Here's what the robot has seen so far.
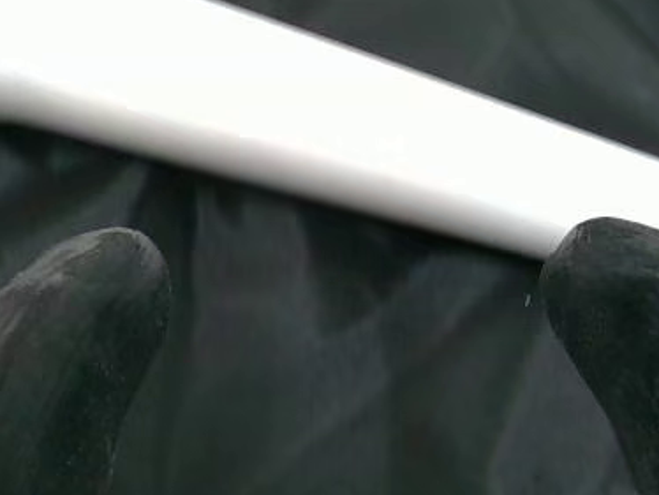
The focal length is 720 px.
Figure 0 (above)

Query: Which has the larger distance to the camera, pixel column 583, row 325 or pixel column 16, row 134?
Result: pixel column 16, row 134
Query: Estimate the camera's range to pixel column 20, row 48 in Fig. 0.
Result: 12.4 cm
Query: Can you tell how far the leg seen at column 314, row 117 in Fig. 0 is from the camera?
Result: 15.0 cm
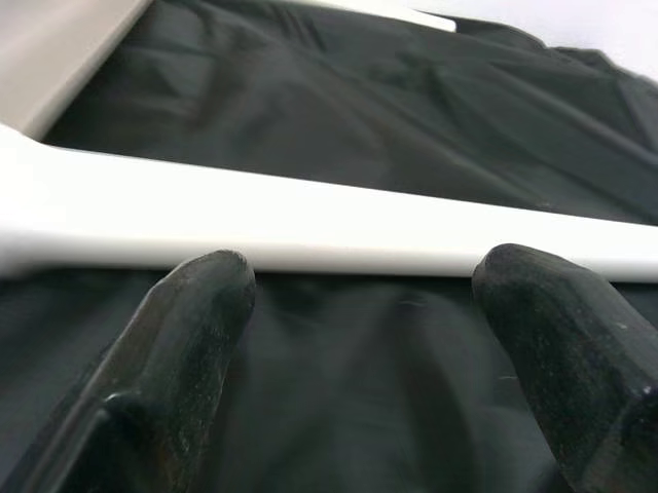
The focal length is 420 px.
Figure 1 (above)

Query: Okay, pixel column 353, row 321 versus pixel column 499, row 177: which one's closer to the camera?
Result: pixel column 353, row 321
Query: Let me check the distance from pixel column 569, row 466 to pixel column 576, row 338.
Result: 2.1 cm
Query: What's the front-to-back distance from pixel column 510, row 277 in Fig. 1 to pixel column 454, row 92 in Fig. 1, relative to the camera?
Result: 28.2 cm
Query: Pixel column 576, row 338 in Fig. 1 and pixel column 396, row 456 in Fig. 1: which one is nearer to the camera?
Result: pixel column 576, row 338 in Fig. 1
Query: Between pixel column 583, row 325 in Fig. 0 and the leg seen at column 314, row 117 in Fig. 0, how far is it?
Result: 7.6 cm
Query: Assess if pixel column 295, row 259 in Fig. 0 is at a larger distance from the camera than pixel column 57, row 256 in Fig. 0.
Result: yes
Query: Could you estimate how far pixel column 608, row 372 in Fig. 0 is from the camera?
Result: 8.8 cm
